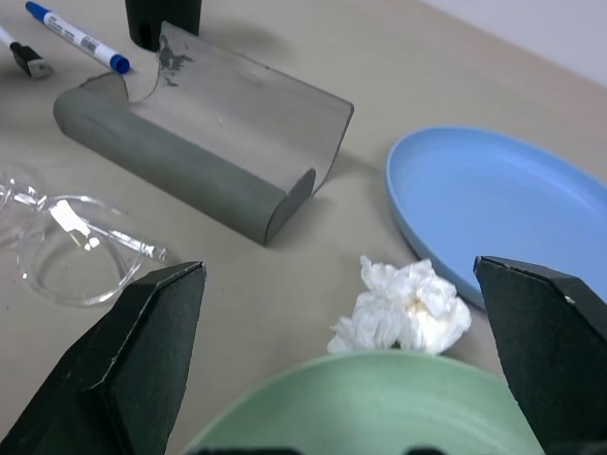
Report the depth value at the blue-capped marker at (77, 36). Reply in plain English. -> The camera sees the blue-capped marker at (77, 36) at a depth of 12.5 in.
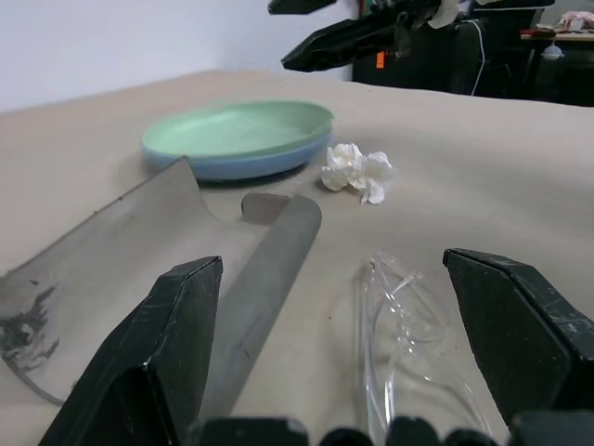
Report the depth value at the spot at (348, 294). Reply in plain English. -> The camera sees the spot at (348, 294) at a depth of 8.3 in.
